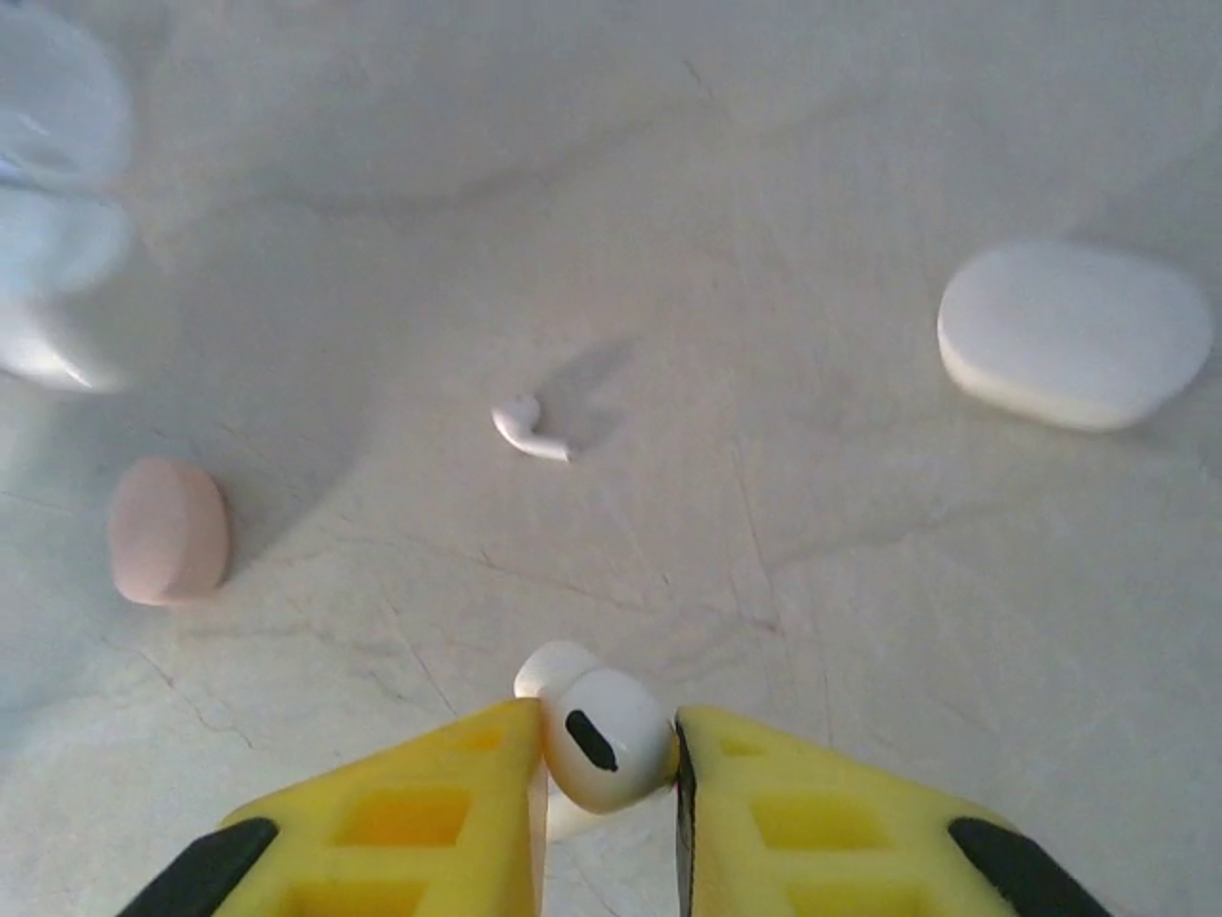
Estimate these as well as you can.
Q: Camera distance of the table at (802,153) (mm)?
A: 252 millimetres
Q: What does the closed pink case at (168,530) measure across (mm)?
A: 45 millimetres
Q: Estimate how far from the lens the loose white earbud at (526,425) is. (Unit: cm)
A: 25.6 centimetres
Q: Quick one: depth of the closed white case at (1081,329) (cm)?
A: 18.2 centimetres
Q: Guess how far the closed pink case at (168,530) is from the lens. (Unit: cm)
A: 28.2 centimetres
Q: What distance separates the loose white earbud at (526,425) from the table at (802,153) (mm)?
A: 131 millimetres
